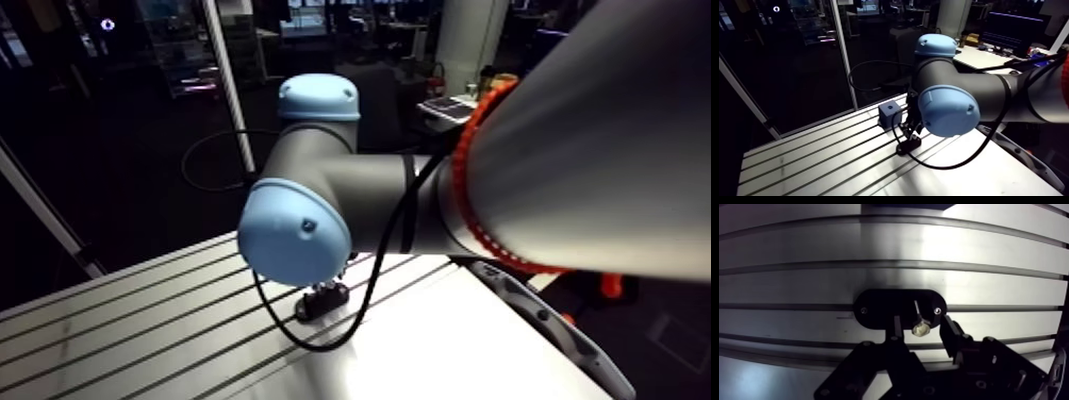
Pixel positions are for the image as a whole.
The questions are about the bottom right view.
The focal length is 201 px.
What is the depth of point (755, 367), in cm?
23.7
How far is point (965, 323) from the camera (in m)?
0.234
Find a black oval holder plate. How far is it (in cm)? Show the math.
Pixel: (875, 308)
Opposite edges: (853, 309), (946, 309)
Size in pixels = 946 − 853 = 93 px
Physical size ≈ 10.5 cm
Distance from the camera = focal length × physical size / size in pixels = 201 × 10.5 / 93 = 22.7 cm
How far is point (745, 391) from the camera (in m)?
0.254
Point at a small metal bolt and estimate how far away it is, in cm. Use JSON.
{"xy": [919, 327], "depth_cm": 18.2}
